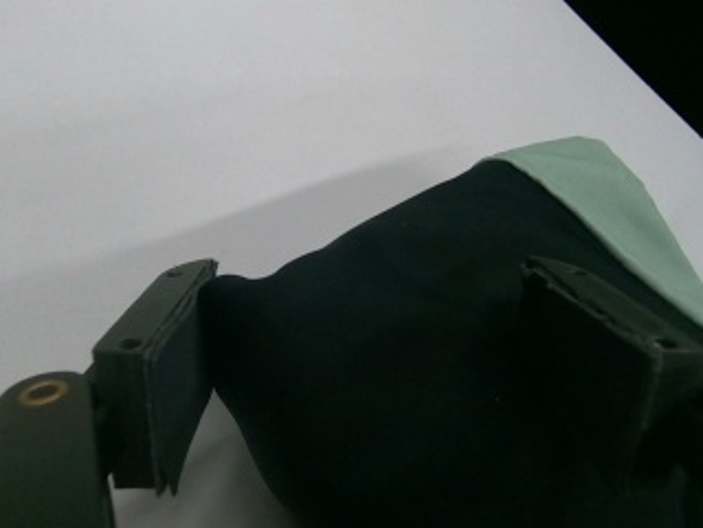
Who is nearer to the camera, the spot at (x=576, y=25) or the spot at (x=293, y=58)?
the spot at (x=293, y=58)
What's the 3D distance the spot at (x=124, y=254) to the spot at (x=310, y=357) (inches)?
3.1 inches
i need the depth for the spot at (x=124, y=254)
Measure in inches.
5.6 inches
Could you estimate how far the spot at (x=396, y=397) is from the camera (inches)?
3.7 inches
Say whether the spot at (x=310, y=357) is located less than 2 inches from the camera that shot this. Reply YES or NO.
NO
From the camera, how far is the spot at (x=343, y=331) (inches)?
4.1 inches
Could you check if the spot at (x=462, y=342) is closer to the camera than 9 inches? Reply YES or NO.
YES
